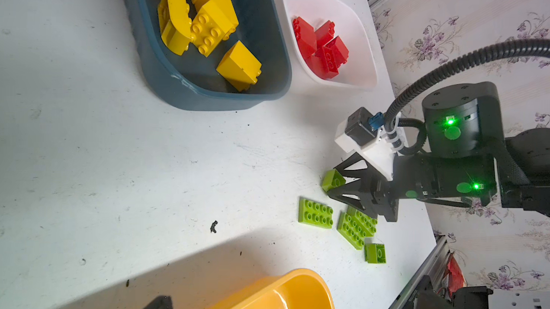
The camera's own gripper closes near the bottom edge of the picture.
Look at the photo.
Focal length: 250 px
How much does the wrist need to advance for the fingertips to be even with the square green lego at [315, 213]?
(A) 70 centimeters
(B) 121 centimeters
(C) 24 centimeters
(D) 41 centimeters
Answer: (C) 24 centimeters
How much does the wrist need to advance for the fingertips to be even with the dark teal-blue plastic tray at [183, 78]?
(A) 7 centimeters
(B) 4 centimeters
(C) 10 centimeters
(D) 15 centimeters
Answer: (D) 15 centimeters
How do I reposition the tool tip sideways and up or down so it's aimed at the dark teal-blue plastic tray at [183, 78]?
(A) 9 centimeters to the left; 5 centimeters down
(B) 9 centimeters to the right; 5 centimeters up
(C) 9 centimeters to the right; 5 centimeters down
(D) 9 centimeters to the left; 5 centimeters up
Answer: (D) 9 centimeters to the left; 5 centimeters up
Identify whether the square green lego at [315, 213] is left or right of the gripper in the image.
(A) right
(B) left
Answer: (A) right
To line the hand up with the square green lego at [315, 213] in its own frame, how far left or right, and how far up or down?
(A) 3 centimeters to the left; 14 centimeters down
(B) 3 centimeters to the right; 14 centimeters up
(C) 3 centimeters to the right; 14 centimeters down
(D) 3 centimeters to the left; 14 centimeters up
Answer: (C) 3 centimeters to the right; 14 centimeters down
